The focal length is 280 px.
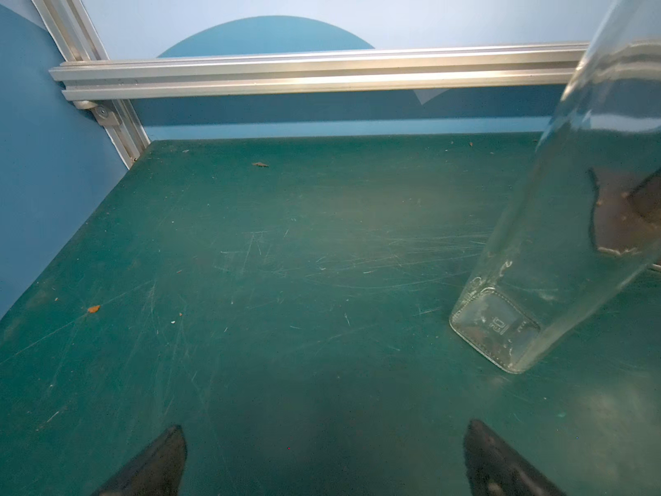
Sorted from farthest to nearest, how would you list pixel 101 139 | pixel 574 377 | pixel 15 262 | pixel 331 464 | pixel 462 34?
pixel 101 139 > pixel 462 34 > pixel 15 262 > pixel 574 377 > pixel 331 464

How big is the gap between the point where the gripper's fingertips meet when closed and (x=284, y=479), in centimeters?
7.4

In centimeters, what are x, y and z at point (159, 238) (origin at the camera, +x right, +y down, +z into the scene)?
(-16.2, -0.7, 25.9)

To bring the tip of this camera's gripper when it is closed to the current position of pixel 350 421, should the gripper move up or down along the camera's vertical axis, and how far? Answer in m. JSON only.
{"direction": "down", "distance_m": 0.036}

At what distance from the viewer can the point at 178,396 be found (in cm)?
16.4

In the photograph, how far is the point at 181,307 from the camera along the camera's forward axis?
0.681ft

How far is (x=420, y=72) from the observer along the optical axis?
0.316 meters

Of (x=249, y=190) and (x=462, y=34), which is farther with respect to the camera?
(x=462, y=34)

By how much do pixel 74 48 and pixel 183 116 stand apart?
0.116m

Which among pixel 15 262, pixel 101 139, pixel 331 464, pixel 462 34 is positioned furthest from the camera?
pixel 101 139

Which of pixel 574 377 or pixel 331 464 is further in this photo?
pixel 574 377

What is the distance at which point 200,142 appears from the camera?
0.385 metres

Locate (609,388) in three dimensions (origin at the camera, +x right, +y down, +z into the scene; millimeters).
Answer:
(168, 79, 165)

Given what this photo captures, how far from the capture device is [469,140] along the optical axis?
1.213 feet

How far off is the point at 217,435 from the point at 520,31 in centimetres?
47.2

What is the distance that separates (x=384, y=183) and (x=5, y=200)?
1.205 ft

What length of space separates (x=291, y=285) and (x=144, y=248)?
0.145 m

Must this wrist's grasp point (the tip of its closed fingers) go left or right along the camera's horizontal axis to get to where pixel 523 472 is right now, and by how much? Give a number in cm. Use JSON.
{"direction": "right", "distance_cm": 5.0}

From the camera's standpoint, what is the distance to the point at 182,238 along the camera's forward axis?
258 mm

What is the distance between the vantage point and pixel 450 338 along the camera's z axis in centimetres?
18.7

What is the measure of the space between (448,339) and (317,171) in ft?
0.724

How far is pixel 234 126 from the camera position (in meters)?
0.389

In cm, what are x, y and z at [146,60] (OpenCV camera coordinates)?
(-20.6, -19.4, 32.1)

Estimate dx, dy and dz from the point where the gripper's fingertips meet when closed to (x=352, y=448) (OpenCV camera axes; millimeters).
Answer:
(14, 45, 54)

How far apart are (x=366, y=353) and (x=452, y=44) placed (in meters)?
0.355

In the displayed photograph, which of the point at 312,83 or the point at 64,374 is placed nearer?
the point at 64,374

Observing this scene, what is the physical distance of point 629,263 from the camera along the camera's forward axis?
0.360ft
